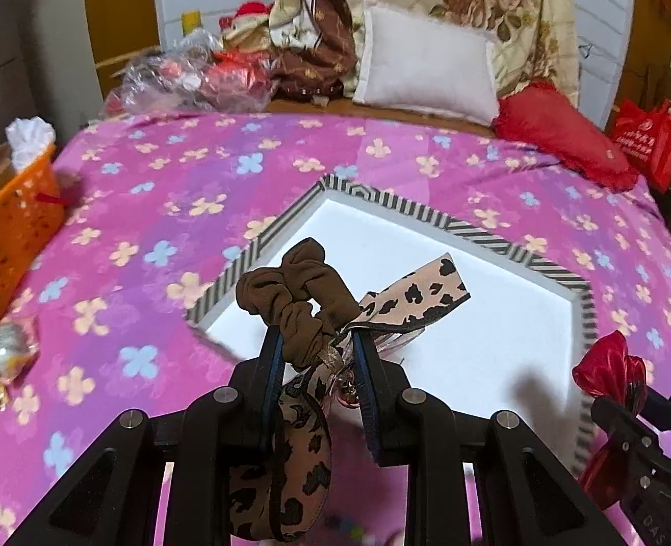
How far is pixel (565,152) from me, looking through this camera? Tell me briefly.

The z-distance from the camera to pixel (565,152) is 535mm.

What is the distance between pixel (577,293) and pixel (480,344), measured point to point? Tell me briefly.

The estimated distance from pixel (480,344) to pixel (577,293) is 149mm.

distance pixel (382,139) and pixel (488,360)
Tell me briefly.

The estimated distance from pixel (488,360) to pixel (382,139) is 393mm.

